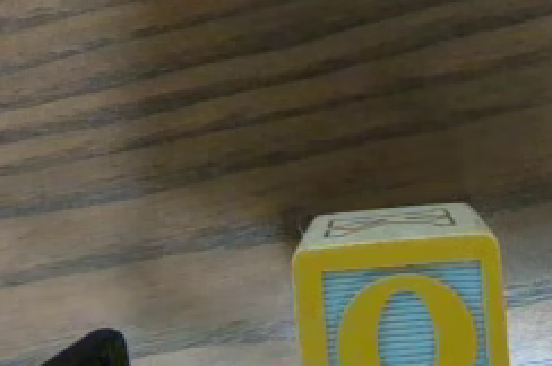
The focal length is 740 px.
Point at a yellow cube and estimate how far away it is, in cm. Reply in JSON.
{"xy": [397, 267], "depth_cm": 10.3}
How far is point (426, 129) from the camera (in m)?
0.133
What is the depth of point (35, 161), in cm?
13.3
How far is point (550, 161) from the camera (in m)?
0.134
